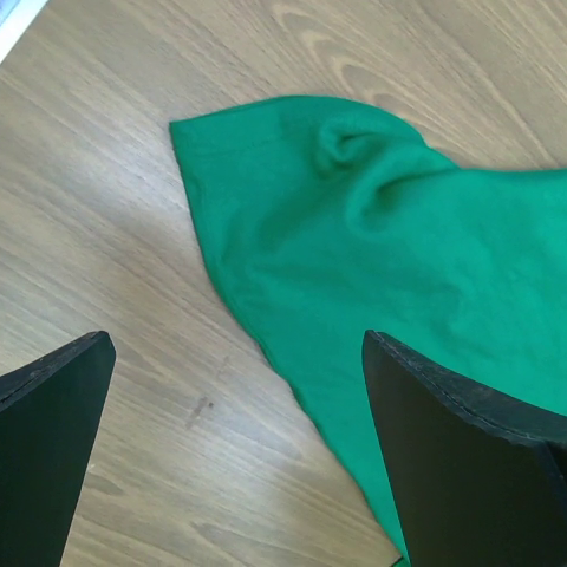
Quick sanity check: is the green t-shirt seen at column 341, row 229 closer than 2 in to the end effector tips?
No
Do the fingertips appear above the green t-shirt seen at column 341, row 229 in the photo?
No
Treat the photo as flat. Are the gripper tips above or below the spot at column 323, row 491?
Above
